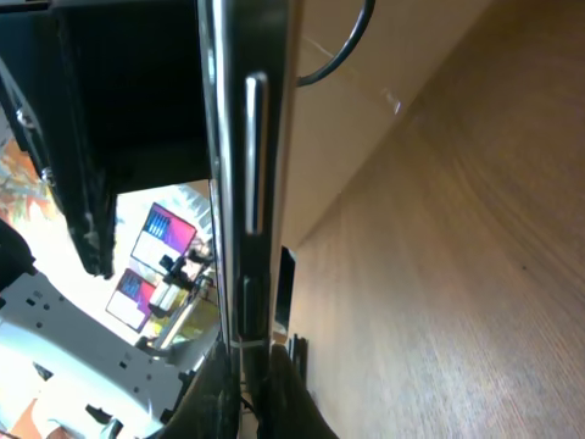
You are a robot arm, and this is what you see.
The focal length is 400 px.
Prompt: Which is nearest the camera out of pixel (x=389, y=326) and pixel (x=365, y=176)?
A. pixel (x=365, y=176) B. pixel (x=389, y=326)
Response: B.

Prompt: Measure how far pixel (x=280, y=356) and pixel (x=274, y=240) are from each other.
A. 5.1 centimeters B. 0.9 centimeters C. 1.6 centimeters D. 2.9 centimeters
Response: D.

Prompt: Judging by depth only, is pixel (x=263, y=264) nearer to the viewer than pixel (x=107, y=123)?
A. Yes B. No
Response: A.

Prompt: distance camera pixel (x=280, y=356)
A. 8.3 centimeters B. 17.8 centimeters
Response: A.

